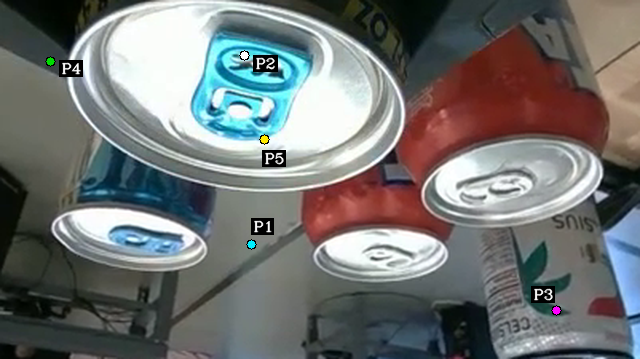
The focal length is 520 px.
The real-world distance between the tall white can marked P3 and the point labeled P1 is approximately 2505 millimetres.
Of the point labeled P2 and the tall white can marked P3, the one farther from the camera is the tall white can marked P3.
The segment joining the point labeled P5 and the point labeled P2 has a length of 22 millimetres.
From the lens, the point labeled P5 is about 89 millimetres away.
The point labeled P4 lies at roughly 81 millimetres from the camera.
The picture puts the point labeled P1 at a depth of 2666 millimetres.
